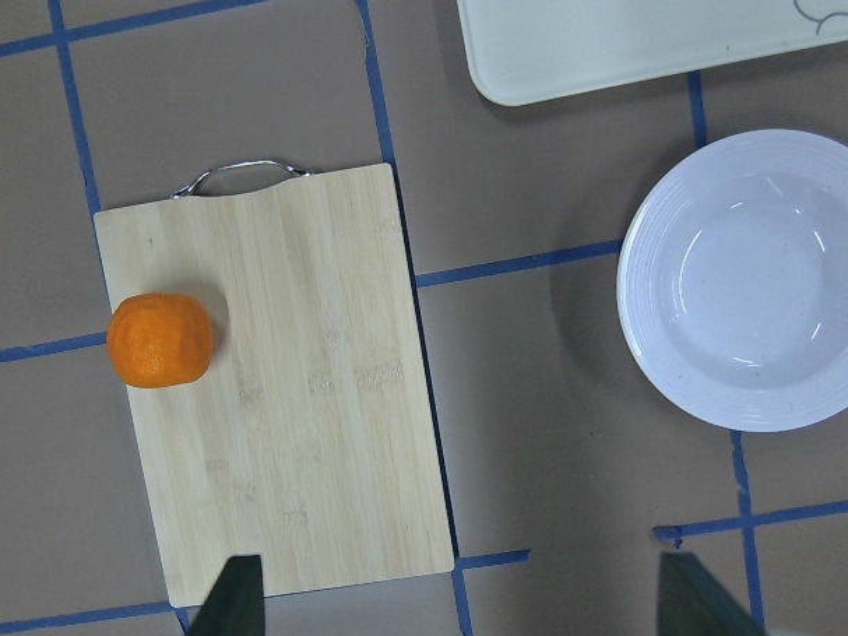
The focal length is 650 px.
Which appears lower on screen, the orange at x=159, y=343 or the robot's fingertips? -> the robot's fingertips
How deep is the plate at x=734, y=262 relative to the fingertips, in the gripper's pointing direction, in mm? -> 354
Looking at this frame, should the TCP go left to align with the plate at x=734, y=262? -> no
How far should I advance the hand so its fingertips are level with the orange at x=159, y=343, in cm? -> 29.3
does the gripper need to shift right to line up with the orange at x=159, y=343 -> no
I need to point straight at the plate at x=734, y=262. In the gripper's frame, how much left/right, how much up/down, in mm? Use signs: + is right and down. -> (240, -77)
